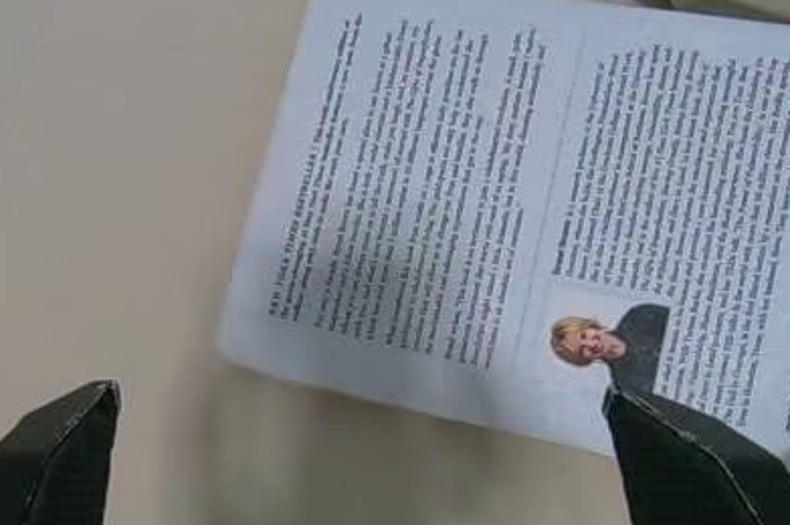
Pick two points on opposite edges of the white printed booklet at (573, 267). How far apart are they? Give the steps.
Actual size ~ 13.6 cm
Opposite edges: (547, 439), (613, 6)
Size in pixels = sqrt((613 - 547)**2 + (439 - 6)**2) = 438 px
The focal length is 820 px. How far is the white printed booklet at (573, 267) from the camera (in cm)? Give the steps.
Depth = focal length * actual size / size in pixels = 820 * 13.6 / 438 = 25.5 cm
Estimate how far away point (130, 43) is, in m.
0.29
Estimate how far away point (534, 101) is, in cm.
25.1
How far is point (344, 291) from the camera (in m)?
0.25
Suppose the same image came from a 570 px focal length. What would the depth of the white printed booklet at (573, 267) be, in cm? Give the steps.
Depth = focal length * actual size / size in pixels = 570 * 13.6 / 438 = 17.7 cm
